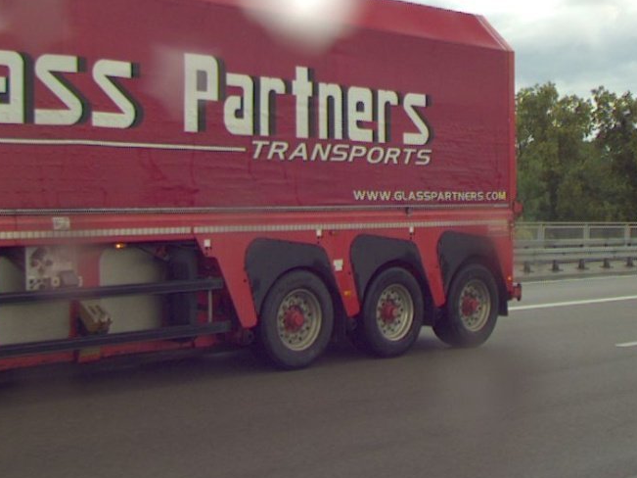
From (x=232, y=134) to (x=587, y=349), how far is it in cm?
481

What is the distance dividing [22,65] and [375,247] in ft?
14.0

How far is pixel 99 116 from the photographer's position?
26.7 ft

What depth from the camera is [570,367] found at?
31.5 feet

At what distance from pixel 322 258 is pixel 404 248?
1235mm

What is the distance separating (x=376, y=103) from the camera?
10.4 metres

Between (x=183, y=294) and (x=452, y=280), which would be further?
(x=452, y=280)

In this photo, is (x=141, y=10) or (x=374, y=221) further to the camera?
(x=374, y=221)

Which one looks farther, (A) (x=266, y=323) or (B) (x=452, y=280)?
(B) (x=452, y=280)

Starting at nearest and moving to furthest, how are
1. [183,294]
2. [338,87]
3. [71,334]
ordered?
1. [71,334]
2. [183,294]
3. [338,87]

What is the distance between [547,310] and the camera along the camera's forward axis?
15.7 meters

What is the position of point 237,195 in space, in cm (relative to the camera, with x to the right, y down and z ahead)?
(-77, -39, 911)

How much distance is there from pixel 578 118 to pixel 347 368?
72455 mm

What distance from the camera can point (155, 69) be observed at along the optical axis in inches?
334

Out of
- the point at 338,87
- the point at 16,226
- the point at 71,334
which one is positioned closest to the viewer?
the point at 16,226

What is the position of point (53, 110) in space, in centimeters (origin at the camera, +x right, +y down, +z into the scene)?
(-217, -101, 786)

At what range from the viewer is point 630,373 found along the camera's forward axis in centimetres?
933

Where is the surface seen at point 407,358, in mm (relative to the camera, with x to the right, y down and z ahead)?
(935, 1206, 10216)

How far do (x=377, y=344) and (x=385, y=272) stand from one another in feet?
3.70

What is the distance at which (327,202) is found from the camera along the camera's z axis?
32.4 feet

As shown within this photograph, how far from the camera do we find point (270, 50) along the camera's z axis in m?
9.38

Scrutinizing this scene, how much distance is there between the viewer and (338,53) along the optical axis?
10.00 metres

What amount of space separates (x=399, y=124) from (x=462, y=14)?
2.05 metres
